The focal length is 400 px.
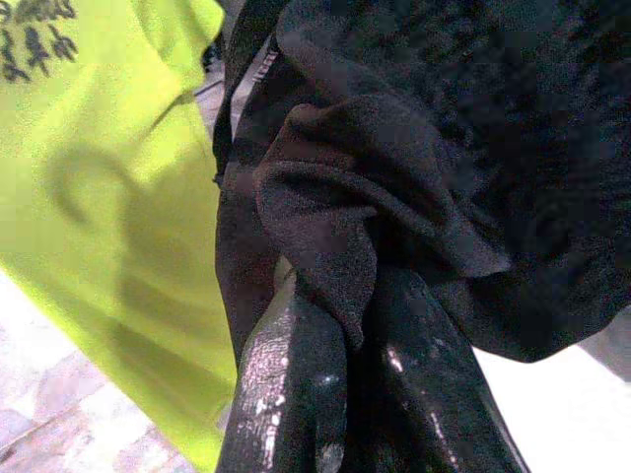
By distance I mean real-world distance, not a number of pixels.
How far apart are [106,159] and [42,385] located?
82.8 centimetres

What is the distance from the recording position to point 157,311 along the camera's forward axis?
13.58 inches

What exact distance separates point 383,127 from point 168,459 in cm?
87.1

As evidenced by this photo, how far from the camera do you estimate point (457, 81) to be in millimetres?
96

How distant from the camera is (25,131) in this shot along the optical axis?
25.4cm

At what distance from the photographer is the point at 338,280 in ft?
0.212

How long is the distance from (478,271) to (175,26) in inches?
17.63

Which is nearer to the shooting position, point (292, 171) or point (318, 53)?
point (292, 171)

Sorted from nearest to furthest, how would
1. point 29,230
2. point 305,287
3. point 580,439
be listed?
point 305,287
point 29,230
point 580,439

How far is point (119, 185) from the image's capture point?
0.326m

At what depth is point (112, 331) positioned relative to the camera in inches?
11.79

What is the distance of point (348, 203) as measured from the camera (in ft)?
0.238

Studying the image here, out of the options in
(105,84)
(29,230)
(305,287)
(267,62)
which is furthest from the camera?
(105,84)

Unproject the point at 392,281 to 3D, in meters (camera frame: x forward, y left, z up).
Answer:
(0.066, -0.013, -0.008)

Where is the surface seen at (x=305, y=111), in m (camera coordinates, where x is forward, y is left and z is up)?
(0.082, 0.002, 0.026)

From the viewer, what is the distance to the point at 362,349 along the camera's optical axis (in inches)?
2.52

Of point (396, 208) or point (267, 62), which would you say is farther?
point (267, 62)

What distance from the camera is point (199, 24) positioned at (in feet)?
1.504

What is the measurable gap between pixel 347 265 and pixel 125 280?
298 millimetres

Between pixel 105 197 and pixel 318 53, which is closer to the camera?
pixel 318 53

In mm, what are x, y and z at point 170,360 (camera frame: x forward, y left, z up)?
(351, 128, -110)

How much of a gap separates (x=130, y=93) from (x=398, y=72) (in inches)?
12.69

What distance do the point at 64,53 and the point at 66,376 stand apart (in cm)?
84.4
